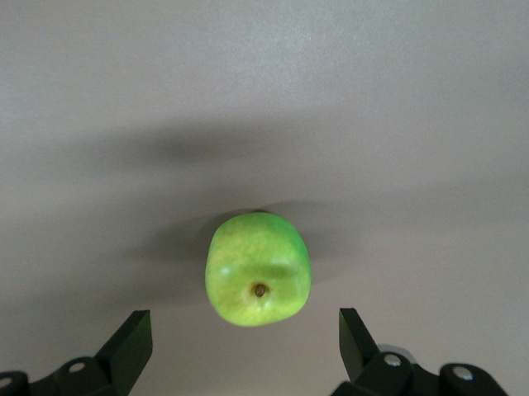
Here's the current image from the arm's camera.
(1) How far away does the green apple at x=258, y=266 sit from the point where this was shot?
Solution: 216 millimetres or so.
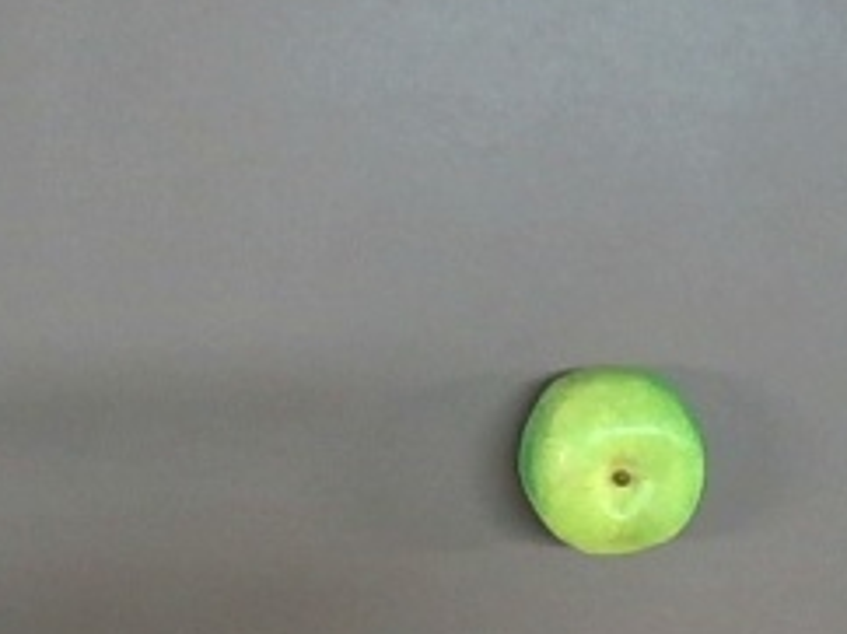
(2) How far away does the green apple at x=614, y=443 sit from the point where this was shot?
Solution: 566 millimetres or so.
